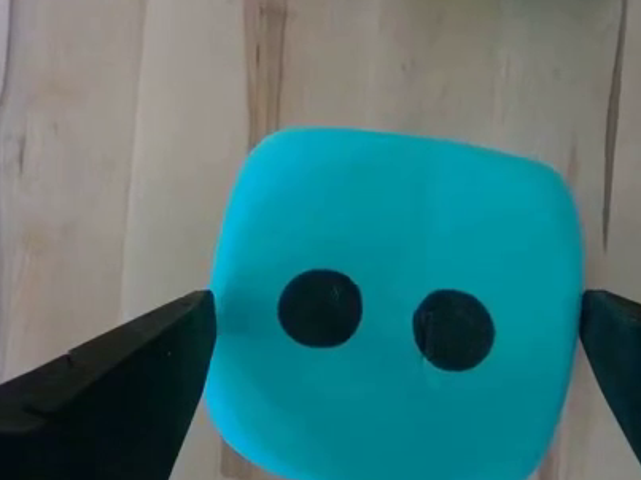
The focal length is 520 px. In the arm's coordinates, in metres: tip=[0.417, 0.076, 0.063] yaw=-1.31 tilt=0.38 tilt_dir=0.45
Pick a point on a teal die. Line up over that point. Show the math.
Teal die: pixel (396, 201)
Going straight down, the gripper lands at: (402, 309)
Offset right in the image ≈ -0.001 m
Offset up in the image ≈ 0.023 m
Image right, in the arm's axes = (cos(yaw), sin(yaw)) = (cos(-1.31), sin(-1.31)) = (0.258, -0.966)
Image up, in the arm's axes = (-sin(yaw), cos(yaw)) = (0.966, 0.258)
Move = offset right × image right + offset up × image up = -0.001 × (0.258, -0.966) + 0.023 × (0.966, 0.258) = (0.022, 0.007) m
Target = tip + move = (0.417, 0.076) + (0.022, 0.007) = (0.439, 0.083) m
Length of the move = √(0.022² + 0.007²) = 0.023 m
Already lined up (within 0.02 m)? 0.023 ≥ 0.02, so no
